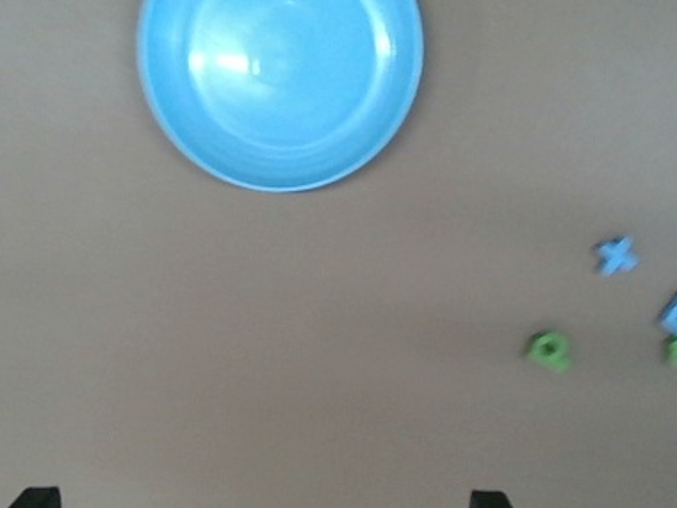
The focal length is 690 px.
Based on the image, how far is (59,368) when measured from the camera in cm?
55.5

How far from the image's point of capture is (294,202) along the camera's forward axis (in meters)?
0.533

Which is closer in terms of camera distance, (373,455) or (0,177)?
(0,177)

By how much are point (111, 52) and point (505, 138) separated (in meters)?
0.302

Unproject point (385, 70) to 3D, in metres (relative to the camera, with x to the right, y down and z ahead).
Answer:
(0.034, -0.133, 0.507)

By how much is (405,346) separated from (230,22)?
28.2cm

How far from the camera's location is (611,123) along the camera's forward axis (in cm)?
52.7

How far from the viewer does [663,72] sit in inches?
20.49

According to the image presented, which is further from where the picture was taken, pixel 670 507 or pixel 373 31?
pixel 670 507

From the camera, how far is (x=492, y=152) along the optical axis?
20.84 inches

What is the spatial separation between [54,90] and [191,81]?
10.6 cm

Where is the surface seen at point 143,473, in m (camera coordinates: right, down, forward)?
(-0.165, 0.186, 0.573)

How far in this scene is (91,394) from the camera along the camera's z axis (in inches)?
22.04

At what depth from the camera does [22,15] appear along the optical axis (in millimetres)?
505

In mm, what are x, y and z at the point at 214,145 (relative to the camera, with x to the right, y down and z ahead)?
(-93, -81, 516)

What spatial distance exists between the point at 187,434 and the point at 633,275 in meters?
0.380

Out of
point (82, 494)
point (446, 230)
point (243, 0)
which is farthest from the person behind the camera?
point (82, 494)

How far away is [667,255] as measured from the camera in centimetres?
54.7

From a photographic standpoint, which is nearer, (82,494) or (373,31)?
(373,31)

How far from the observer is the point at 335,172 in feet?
1.671

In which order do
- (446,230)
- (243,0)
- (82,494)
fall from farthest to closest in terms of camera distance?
(82,494) → (446,230) → (243,0)

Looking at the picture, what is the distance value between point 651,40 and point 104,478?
55.4 centimetres

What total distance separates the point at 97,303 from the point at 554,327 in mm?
366
